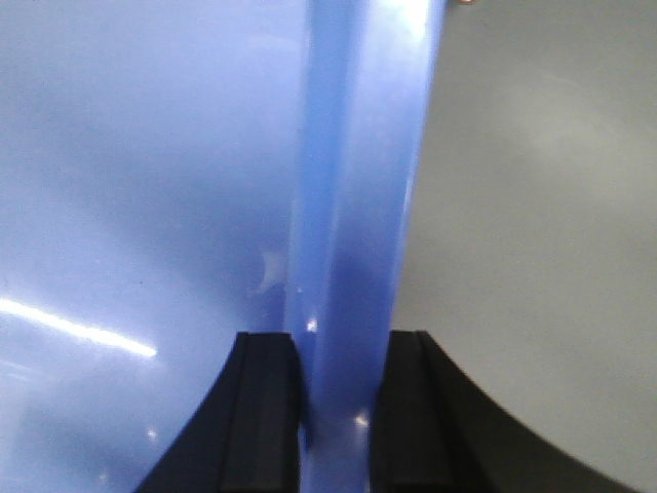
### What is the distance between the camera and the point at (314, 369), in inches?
4

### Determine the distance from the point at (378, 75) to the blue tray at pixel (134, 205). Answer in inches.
5

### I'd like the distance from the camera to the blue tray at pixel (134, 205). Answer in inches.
7

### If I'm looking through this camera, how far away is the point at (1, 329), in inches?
8

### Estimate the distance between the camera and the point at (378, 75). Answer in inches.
4

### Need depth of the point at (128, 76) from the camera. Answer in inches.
7

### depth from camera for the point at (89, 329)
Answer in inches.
8

